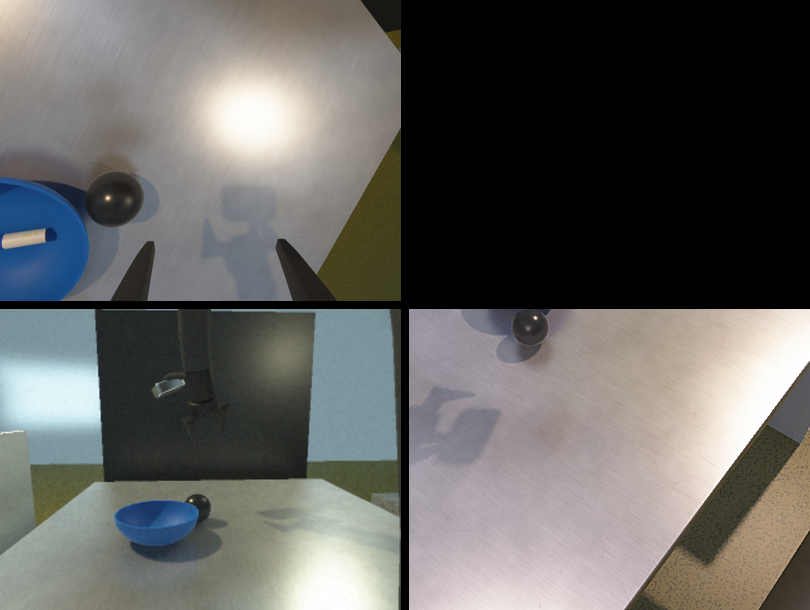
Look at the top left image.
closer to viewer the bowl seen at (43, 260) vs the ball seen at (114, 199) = The ball
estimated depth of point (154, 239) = 12 inches
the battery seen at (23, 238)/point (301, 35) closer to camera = The battery seen at (23, 238)
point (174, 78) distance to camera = 10 inches
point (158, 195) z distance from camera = 11 inches
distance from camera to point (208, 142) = 11 inches
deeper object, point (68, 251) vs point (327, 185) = Point (327, 185)
